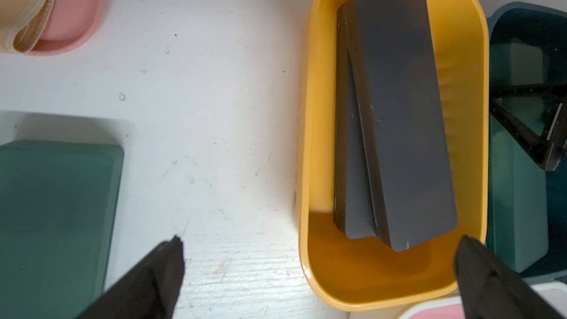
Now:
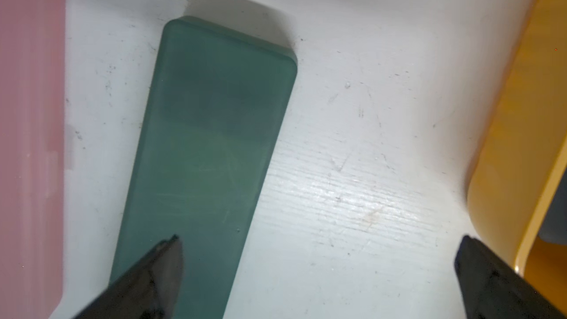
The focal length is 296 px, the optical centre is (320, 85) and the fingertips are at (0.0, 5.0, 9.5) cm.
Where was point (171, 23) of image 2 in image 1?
out of view
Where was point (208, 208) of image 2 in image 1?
[49, 307]
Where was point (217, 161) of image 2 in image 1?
[53, 258]
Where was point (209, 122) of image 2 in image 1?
[39, 224]
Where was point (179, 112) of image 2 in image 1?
[8, 225]
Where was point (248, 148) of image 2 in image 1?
[84, 238]
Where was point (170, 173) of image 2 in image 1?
[3, 284]
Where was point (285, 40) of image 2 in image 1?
[112, 139]
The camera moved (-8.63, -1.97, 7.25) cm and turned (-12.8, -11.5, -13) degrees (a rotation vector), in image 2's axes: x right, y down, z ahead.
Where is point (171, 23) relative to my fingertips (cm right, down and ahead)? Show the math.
Match in image 1: out of view, so can't triangulate
Depth ≈ 14.0 cm
Right of the camera ≈ -7.0 cm
Down from the camera ≈ -2.7 cm
From the fingertips = (right, down, depth) - fingertips = (-7.0, -2.7, 14.0) - (0.0, 5.0, 9.5) = (-7.0, -7.7, 4.5) cm
Between the fingers? no
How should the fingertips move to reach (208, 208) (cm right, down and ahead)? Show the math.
Match in image 1: (49, 307)
Lens distortion: small
With the camera's turn undone = (49, 307) rotated by (12.8, 11.5, 13) degrees = (136, 152)
Parallax in x = 136 - 208 = -72 px
Pixels from centre = 136 - 320 = -184 px
Depth = (focal length * move right - pixels from centre * move ahead) / parallax = (296 * (-8.63) - (-184) * 7.25) / (-72) = (-2554.48 - (-1334)) / (-72) = -1220.48 / (-72) = 17.0 cm
Right of the camera ≈ -6.4 cm
Down from the camera ≈ 6.6 cm
From the fingertips = (right, down, depth) - fingertips = (-6.4, 6.6, 17.0) - (0.0, 5.0, 9.5) = (-6.4, 1.6, 7.5) cm
Between the fingers? no
